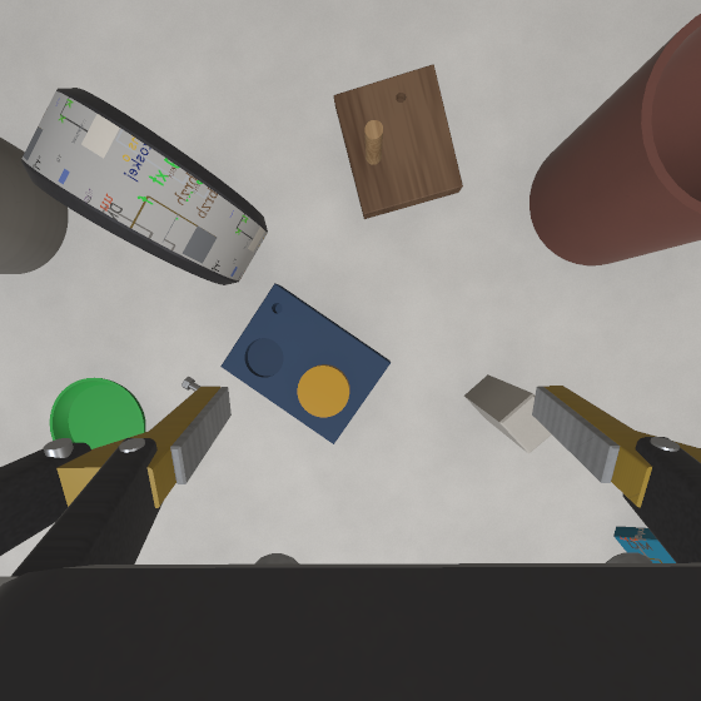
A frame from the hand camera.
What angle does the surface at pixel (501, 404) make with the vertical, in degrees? 0 deg
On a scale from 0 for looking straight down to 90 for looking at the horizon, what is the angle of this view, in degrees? 5 deg
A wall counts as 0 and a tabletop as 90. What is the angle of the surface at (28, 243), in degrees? 4 deg
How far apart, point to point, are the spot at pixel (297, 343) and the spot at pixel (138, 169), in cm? 9.7 cm
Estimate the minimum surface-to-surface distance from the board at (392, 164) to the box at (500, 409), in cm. 9.6 cm
